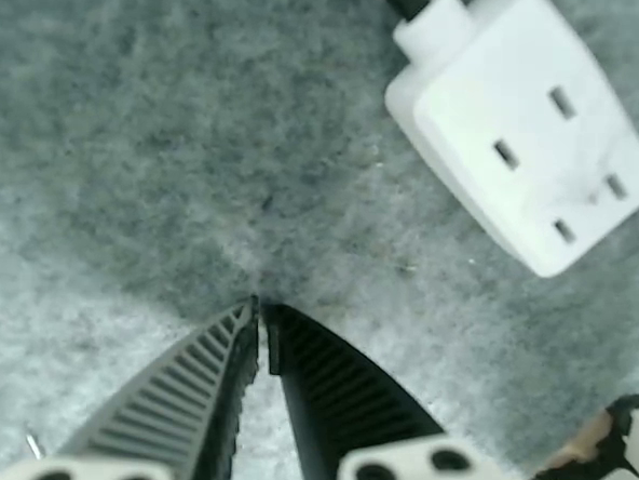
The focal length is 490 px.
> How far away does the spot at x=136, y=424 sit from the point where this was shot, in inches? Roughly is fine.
3 inches.
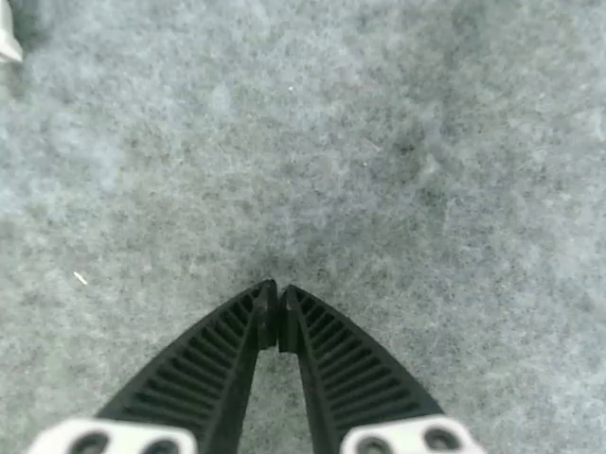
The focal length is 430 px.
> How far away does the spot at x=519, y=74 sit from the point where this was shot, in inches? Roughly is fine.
5 inches.
